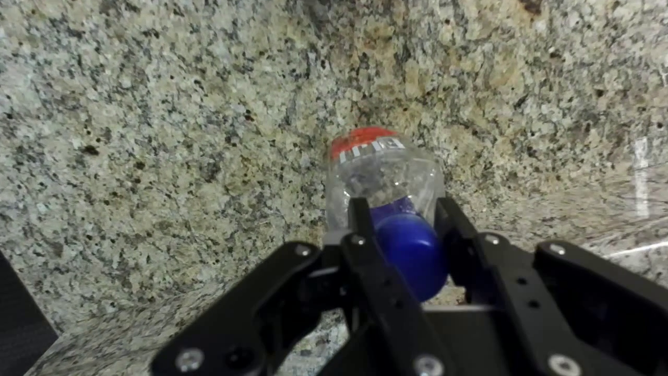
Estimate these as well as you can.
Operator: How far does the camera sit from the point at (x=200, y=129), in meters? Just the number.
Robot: 0.326
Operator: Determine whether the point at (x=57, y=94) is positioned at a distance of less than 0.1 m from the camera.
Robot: no
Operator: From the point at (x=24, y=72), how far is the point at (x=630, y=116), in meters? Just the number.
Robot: 0.504
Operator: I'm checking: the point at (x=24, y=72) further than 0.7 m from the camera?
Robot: no
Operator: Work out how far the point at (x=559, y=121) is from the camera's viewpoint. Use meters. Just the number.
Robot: 0.329
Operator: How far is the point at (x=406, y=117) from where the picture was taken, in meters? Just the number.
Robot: 0.326
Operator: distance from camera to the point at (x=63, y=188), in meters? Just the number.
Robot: 0.342
